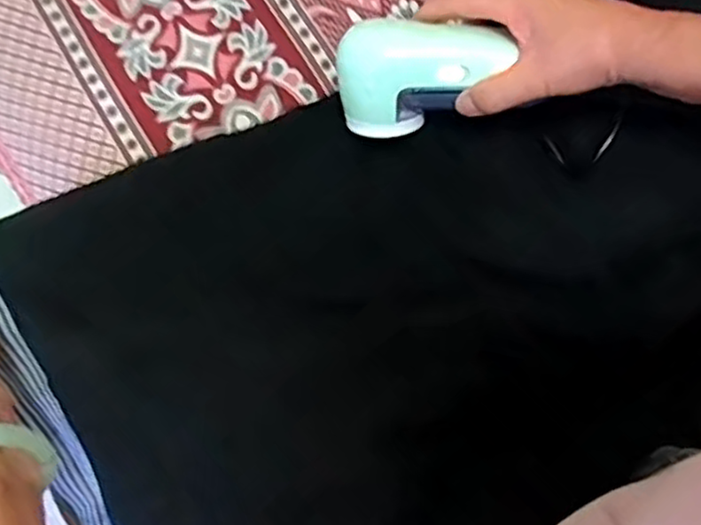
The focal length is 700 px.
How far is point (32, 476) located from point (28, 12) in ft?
1.231

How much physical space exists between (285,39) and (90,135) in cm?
16.5

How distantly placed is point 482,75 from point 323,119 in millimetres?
122

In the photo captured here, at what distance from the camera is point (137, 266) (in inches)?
17.95

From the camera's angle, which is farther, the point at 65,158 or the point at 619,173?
the point at 65,158

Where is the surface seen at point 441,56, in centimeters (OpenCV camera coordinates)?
(5.9, -13.4, 44.9)

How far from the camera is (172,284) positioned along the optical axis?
1.495 ft

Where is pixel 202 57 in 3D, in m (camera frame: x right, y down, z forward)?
(-0.114, -0.159, 0.542)

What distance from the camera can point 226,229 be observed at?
18.80 inches

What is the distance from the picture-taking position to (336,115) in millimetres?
508

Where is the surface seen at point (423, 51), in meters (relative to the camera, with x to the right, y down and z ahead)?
(0.048, -0.139, 0.456)

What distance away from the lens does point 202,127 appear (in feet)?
1.749

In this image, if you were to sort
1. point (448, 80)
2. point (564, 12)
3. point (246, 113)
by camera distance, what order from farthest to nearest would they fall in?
point (246, 113), point (448, 80), point (564, 12)

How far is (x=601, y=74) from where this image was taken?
16.23 inches

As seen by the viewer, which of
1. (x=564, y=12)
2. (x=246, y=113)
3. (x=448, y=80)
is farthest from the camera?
(x=246, y=113)

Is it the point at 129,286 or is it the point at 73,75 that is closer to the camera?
the point at 129,286

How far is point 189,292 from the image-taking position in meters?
0.455

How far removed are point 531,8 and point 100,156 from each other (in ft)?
1.068

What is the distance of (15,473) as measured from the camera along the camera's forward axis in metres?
0.333

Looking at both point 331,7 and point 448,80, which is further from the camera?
point 331,7

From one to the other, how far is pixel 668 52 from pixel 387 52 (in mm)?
173

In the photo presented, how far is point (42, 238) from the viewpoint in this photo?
44.3 centimetres

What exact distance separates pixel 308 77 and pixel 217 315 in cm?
20.5
